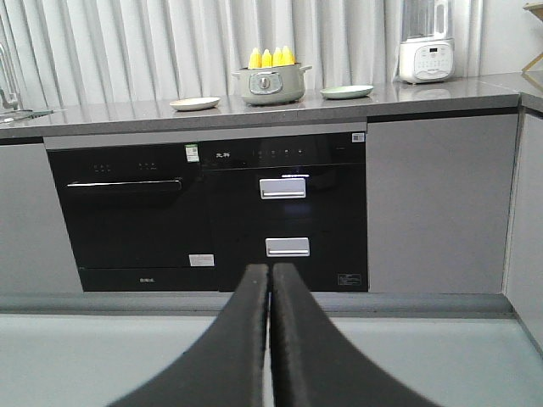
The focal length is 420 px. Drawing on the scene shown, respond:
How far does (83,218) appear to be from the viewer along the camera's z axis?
1647 millimetres

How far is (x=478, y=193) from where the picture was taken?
1.410m

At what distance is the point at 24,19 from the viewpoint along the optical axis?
6.672ft

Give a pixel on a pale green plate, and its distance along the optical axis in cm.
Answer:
(347, 92), 147.6 cm

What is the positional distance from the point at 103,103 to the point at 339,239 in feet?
4.621

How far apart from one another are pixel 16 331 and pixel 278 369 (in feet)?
6.624

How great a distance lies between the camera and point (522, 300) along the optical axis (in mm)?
1407

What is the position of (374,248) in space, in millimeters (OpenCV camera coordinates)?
(375, 210, 1532)

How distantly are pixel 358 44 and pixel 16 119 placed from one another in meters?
1.507

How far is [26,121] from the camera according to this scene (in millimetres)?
1683

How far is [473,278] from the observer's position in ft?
4.993

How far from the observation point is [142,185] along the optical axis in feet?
5.111

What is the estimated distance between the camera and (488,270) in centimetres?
150.4

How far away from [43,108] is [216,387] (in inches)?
95.93

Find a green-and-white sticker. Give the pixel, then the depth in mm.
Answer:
[193,153], 1500 mm

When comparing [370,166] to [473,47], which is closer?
[370,166]

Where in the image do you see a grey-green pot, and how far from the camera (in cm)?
(270,83), 146.6 cm

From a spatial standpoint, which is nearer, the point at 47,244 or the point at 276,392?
the point at 276,392

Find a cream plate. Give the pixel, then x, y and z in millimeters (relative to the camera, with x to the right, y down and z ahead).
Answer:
[193, 103], at (-287, -322, 1569)

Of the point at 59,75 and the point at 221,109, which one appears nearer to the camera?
the point at 221,109

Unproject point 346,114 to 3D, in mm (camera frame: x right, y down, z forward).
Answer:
(244, -248, 1367)

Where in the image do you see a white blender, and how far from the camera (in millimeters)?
(426, 47), 1654 millimeters

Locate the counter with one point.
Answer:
(103, 113)
